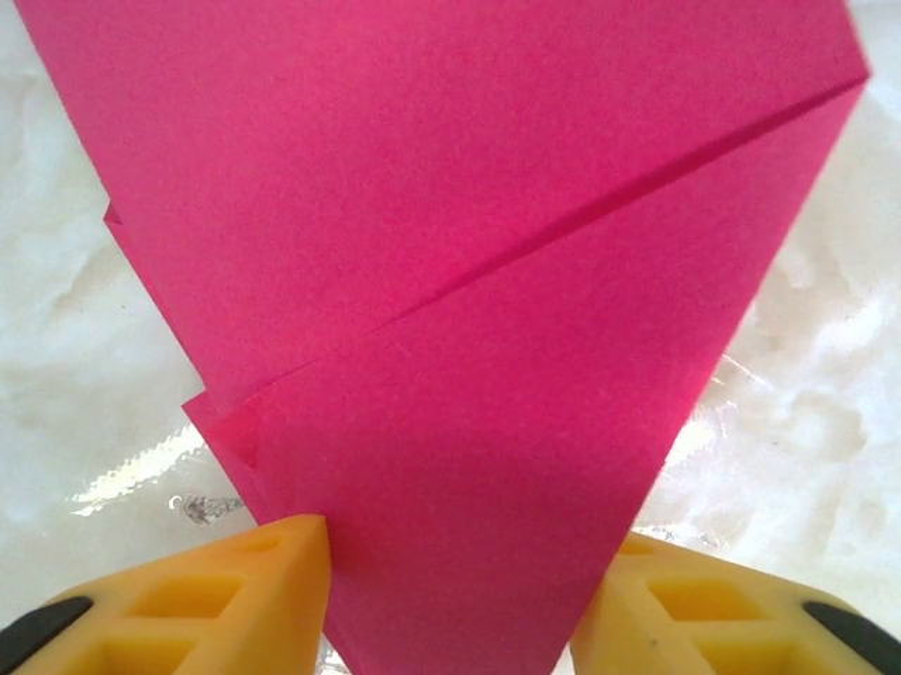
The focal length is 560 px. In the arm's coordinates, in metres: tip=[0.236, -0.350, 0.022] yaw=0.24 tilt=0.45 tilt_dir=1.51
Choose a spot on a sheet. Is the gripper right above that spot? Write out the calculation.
Sheet: pixel (465, 280)
Spot straight below the gripper: (446, 544)
Error right in the image ≈ -0.002 m
Error up in the image ≈ 0.043 m
Image right, in the arm's axes = (cos(yaw), sin(yaw)) = (cos(0.24), sin(0.24)) = (0.971, 0.238)
Image up, in the arm's axes = (-sin(yaw), cos(yaw)) = (-0.238, 0.971)
Move = error right · image right + error up · image up = -0.002 · (0.971, 0.238) + 0.043 · (-0.238, 0.971) = (-0.012, 0.041) m
Goal = tip + move = (0.236, -0.350) + (-0.012, 0.041) = (0.224, -0.309) m
Length of the move = √((-0.012)² + 0.041²) = 0.043 m
Lined up (within 0.02 m)? 0.043 ≥ 0.02, so no
